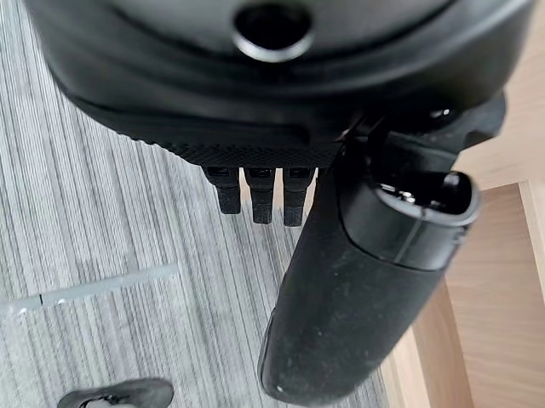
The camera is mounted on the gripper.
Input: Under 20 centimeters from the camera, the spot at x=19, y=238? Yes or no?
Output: No
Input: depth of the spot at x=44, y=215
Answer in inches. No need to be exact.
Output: The spot at x=44, y=215 sits about 19 inches away.
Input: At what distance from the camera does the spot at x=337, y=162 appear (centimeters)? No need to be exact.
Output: Close to 6 centimeters.
